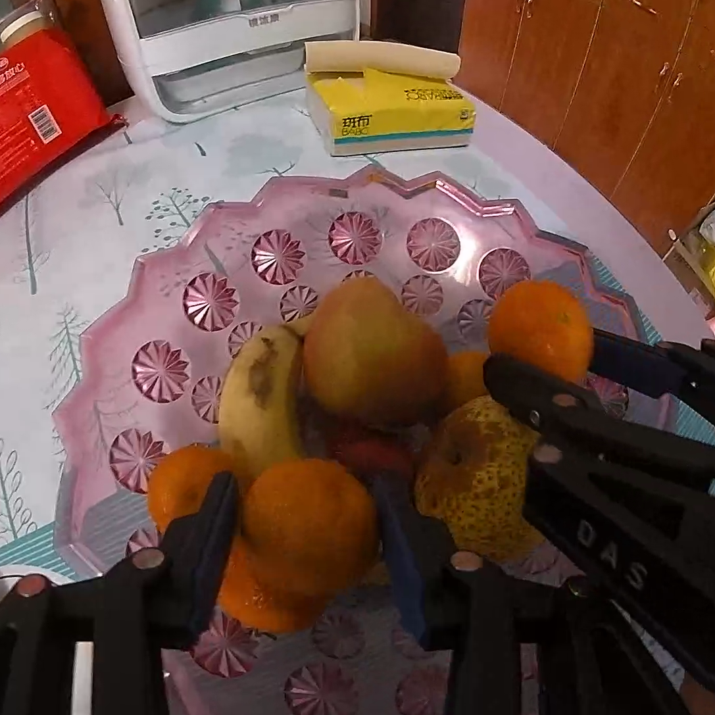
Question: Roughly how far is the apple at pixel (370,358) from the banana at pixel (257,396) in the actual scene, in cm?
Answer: approximately 5.2 cm

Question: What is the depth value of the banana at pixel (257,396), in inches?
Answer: approximately 6.8 in

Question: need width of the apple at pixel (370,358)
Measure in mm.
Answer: approximately 63 mm

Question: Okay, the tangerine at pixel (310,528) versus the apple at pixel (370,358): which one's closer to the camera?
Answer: the tangerine

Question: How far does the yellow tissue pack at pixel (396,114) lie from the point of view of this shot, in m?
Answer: approximately 0.275 m

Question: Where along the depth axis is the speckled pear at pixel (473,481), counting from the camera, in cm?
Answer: approximately 13.5 cm

